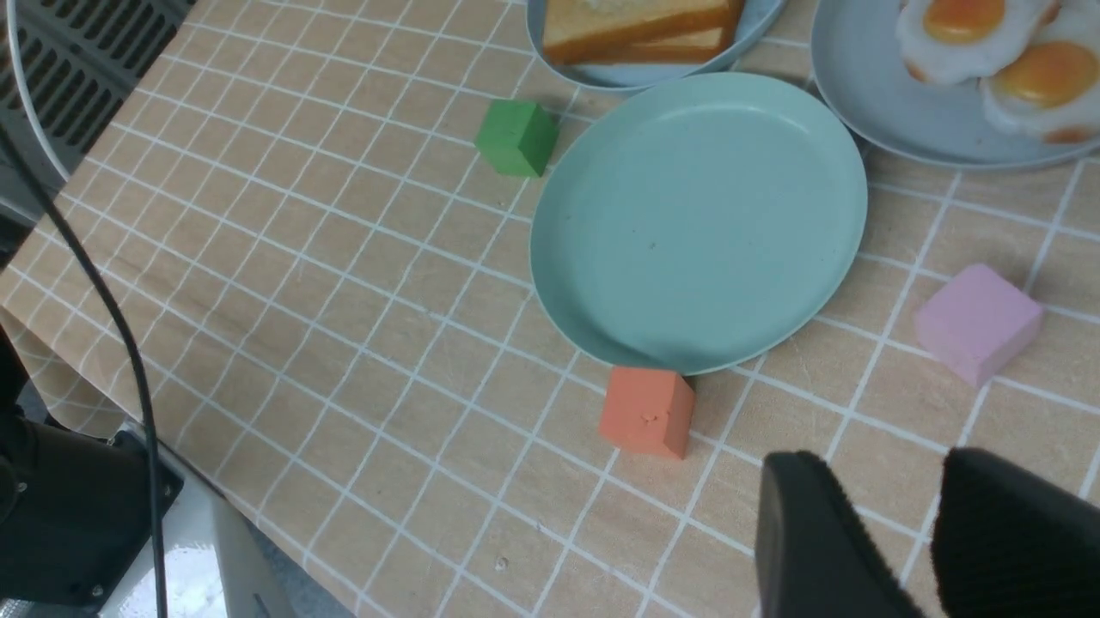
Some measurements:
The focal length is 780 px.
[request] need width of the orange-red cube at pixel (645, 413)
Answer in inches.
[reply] Best guess: 1.8 in.
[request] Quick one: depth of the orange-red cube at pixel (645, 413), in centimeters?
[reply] I'd estimate 37.5 cm.
